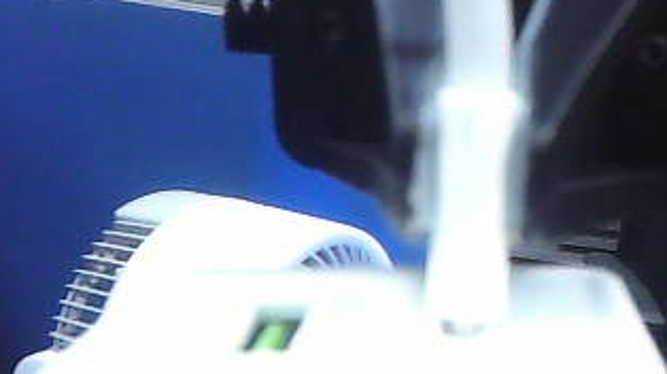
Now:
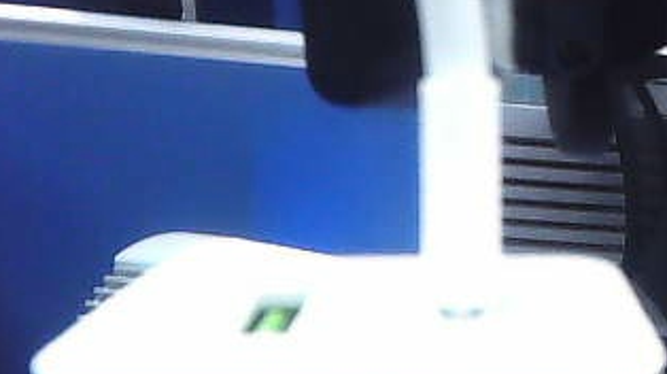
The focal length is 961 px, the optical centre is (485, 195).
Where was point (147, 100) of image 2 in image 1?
[152, 55]
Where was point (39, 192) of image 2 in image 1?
[37, 142]
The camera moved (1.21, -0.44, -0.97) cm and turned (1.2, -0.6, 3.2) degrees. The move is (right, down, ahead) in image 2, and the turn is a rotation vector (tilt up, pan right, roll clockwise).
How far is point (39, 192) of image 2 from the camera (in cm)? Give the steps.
Match in image 1: (37, 142)
Lens distortion: small
With the camera's turn undone = (37, 142) rotated by (-1.2, 0.6, -3.2) degrees = (48, 187)
Parallax in x = 48 - 39 = 9 px, too small to triangulate
Depth ≈ 83.9 cm
